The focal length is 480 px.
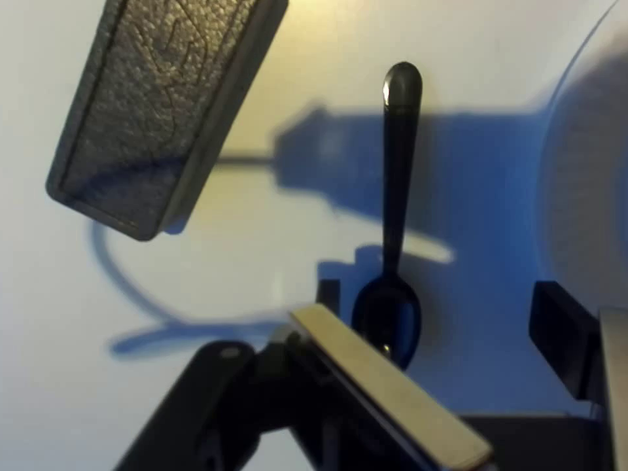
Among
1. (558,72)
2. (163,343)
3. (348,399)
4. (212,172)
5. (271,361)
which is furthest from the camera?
(163,343)

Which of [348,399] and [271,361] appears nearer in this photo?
[348,399]

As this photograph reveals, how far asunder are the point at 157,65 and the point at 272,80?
0.048 m

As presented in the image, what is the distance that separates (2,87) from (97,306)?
0.118 m

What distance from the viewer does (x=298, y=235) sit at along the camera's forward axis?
24.3 cm

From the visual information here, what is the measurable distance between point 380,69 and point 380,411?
0.162m

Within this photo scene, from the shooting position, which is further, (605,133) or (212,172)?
(212,172)

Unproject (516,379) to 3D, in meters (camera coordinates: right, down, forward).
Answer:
(0.112, 0.080, 0.258)

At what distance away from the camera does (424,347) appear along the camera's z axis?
10.16 inches

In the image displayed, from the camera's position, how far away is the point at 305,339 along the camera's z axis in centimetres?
11.7

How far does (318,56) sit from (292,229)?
3.25 inches

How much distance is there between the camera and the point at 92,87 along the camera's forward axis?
0.667 feet

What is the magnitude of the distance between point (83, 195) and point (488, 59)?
187 mm

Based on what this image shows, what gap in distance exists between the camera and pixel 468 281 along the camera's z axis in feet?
0.787

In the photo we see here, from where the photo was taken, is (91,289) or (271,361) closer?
(271,361)

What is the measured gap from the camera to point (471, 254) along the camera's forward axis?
9.20 inches

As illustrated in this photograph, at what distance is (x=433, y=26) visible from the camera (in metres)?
0.198

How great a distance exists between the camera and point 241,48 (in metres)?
0.193

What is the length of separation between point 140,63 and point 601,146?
19.6cm

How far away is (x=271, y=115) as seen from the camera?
8.74 inches

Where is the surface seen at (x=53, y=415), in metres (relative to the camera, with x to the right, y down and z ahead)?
(-0.162, 0.113, 0.313)

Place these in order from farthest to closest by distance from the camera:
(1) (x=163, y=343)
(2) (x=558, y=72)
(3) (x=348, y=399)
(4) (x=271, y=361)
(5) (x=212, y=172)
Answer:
(1) (x=163, y=343) → (5) (x=212, y=172) → (2) (x=558, y=72) → (4) (x=271, y=361) → (3) (x=348, y=399)

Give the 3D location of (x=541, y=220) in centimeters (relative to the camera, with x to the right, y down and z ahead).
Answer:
(10.7, -0.7, 21.7)
